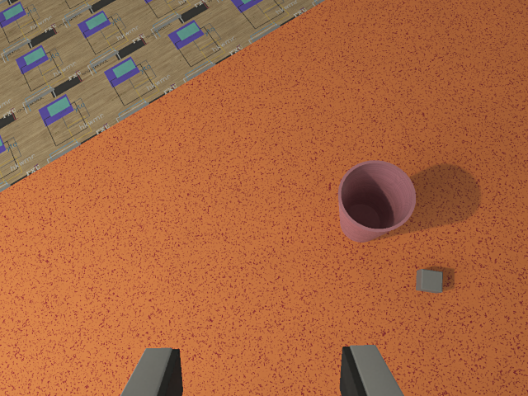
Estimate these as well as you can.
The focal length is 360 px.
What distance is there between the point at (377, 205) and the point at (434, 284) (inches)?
4.4

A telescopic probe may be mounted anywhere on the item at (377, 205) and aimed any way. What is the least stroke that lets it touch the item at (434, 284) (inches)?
2.3

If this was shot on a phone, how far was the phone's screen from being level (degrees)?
19

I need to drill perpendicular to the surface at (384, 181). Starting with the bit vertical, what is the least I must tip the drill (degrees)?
84

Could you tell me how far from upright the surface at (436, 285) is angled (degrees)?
90

